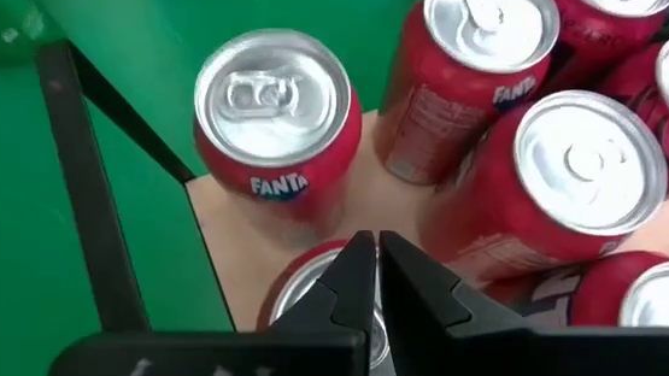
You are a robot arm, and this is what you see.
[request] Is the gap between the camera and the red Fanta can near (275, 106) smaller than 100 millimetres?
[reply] no
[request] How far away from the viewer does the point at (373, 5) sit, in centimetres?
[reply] about 35.6 centimetres
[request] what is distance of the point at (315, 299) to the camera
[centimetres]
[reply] about 6.8 centimetres
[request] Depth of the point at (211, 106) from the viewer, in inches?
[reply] about 5.3 inches
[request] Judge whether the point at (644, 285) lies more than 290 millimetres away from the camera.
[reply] no
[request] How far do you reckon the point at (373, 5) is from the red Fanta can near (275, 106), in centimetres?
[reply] about 26.6 centimetres
